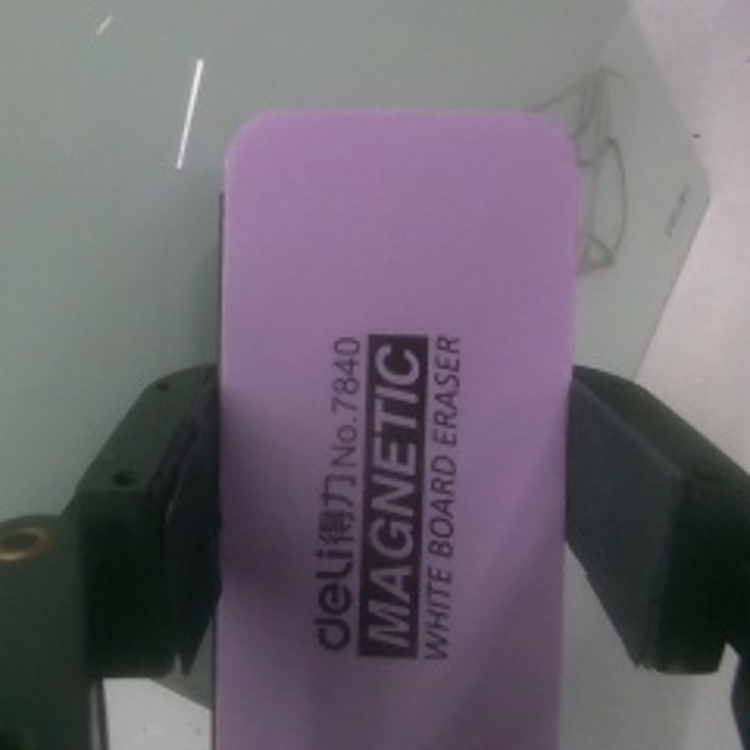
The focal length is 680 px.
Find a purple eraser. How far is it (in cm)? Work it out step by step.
Pixel: (401, 210)
Edge pixels: (222, 429), (563, 433)
Apparent size = sqrt((563 - 222)^2 + (433 - 429)^2) = 341 px
Real size ≈ 4.3 cm
Distance = focal length * real size / apparent size = 680 * 4.3 / 341 = 8.6 cm
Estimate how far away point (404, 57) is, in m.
0.143
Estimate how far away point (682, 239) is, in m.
0.223
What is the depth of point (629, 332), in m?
0.204
